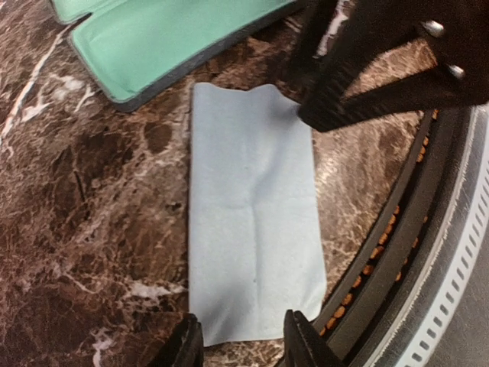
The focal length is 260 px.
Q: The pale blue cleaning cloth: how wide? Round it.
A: About 3 inches.
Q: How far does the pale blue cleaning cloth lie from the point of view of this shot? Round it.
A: About 5 inches.
